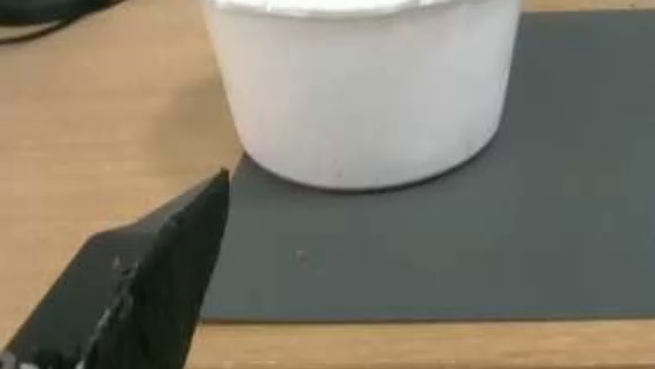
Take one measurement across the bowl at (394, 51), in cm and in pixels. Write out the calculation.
Actual size ≈ 18.4 cm
Endpoints: (214, 51), (513, 51)
Size in pixels = 513 − 214 = 299 px
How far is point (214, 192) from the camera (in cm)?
12.2
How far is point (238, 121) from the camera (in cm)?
36.8
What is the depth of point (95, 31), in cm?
62.3
